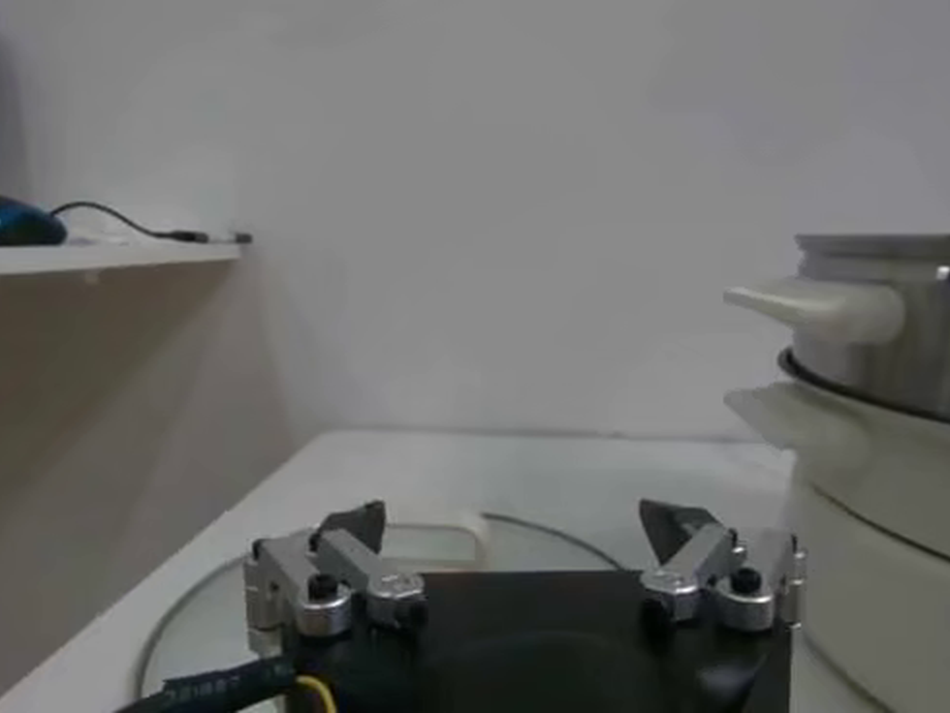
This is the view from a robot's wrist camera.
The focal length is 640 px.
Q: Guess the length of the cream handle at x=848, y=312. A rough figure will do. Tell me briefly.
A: Maybe 8 centimetres.
